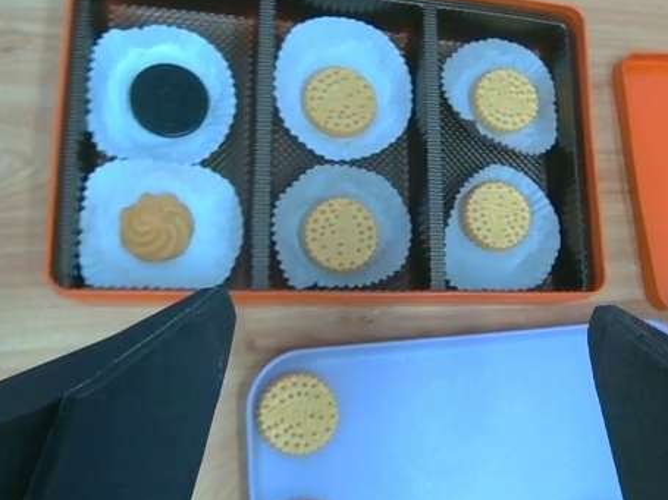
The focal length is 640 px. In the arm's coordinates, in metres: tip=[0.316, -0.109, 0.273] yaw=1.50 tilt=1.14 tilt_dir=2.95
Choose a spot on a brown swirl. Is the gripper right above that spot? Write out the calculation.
Brown swirl: at (159, 228)
Going straight down, the gripper lands at: (302, 358)
Offset right in the picture ≈ -0.089 m
Offset up in the picture ≈ 0.071 m
Picture right, in the arm's axes = (cos(yaw), sin(yaw)) = (cos(1.50), sin(1.50)) = (0.071, 0.997)
Picture up, in the arm's axes = (-sin(yaw), cos(yaw)) = (-0.997, 0.071)
Move = offset right × picture right + offset up × picture up = -0.089 × (0.071, 0.997) + 0.071 × (-0.997, 0.071) = (-0.077, -0.084) m
New position = tip + move = (0.316, -0.109) + (-0.077, -0.084) = (0.239, -0.193) m
Length of the move = √((-0.077)² + (-0.084)²) = 0.114 m
Lined up (within 0.02 m)? 0.114 ≥ 0.02, so no
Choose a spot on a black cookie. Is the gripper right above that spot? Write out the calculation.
Black cookie: at (168, 88)
Going straight down, the gripper lands at: (302, 358)
Offset right in the picture ≈ -0.093 m
Offset up in the picture ≈ 0.158 m
Picture right, in the arm's axes = (cos(yaw), sin(yaw)) = (cos(1.50), sin(1.50)) = (0.071, 0.997)
Picture up, in the arm's axes = (-sin(yaw), cos(yaw)) = (-0.997, 0.071)
Move = offset right × picture right + offset up × picture up = -0.093 × (0.071, 0.997) + 0.158 × (-0.997, 0.071) = (-0.164, -0.082) m
New position = tip + move = (0.316, -0.109) + (-0.164, -0.082) = (0.152, -0.191) m
Length of the move = √((-0.164)² + (-0.082)²) = 0.183 m
Lined up (within 0.02 m)? 0.183 ≥ 0.02, so no
